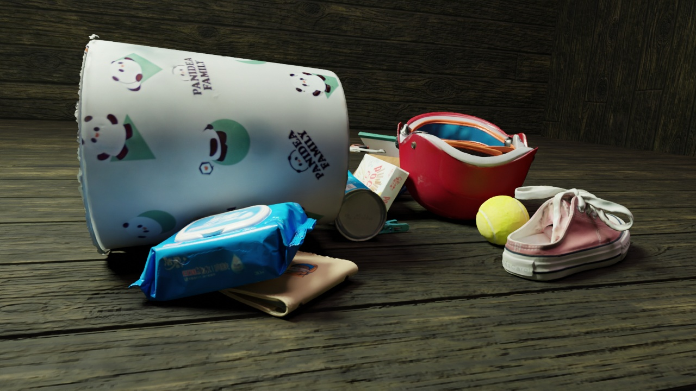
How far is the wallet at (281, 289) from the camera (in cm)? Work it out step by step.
Opposite edges: (220, 290), (358, 268)
True span ≈ 13.1 cm
Span in pixels = √((358 - 220)² + (290 - 268)²) = 140 px
Focal length ≈ 500 px
Depth = focal length · true span / span in pixels = 500 · 13.1 / 140 = 46.8 cm
